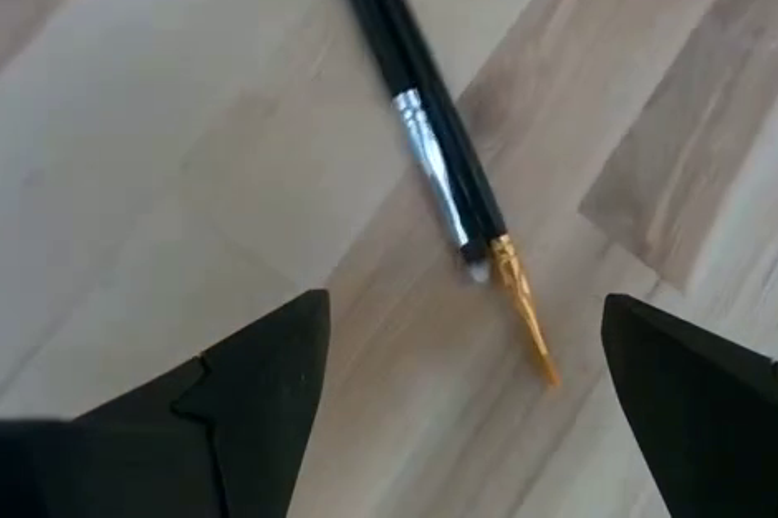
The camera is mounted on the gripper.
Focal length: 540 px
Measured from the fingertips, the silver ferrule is 5 cm away.
